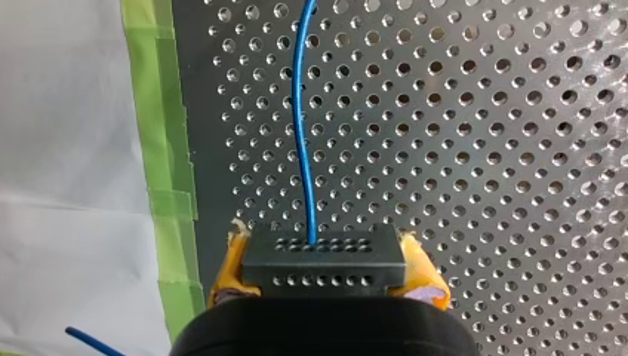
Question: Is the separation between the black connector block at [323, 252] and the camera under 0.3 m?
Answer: yes

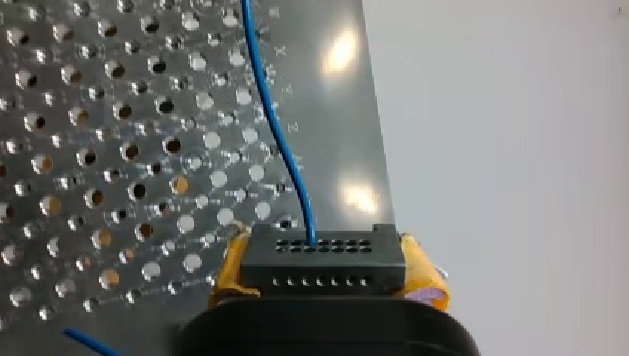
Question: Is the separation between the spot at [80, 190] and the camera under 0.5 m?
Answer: yes

